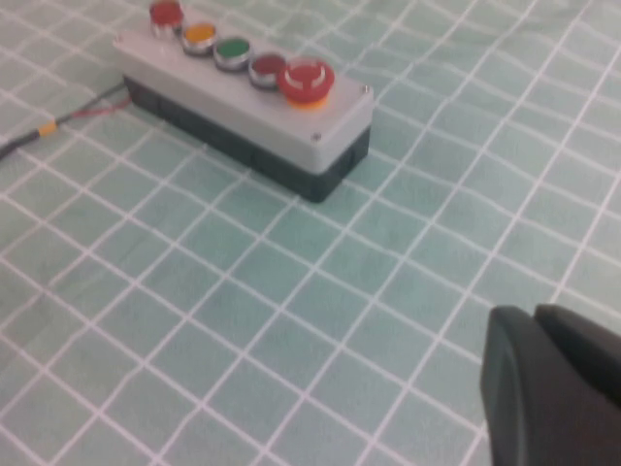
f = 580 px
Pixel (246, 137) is 0.034 m above the table.
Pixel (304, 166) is 0.035 m above the table.
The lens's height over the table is 0.342 m.
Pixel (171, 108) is 0.022 m above the table.
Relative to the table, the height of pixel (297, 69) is 0.077 m.
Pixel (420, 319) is 0.000 m above the table.
